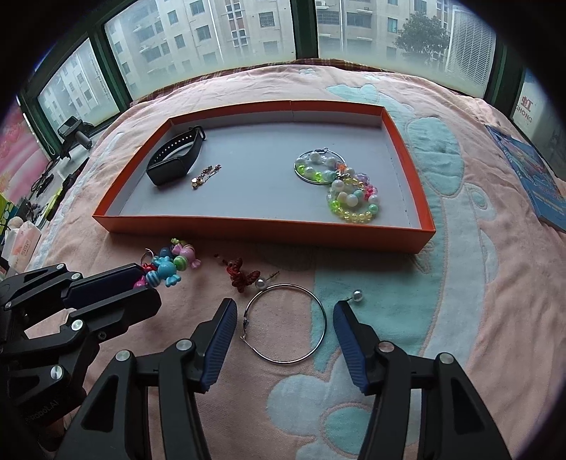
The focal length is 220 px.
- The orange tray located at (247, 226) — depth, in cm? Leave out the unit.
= 13.4
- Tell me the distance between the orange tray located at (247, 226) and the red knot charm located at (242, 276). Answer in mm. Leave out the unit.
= 31
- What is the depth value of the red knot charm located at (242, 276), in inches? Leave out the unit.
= 5.1
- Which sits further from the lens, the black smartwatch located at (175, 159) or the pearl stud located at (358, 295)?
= black smartwatch
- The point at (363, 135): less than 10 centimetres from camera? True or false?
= False
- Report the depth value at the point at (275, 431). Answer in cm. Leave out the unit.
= 8.8
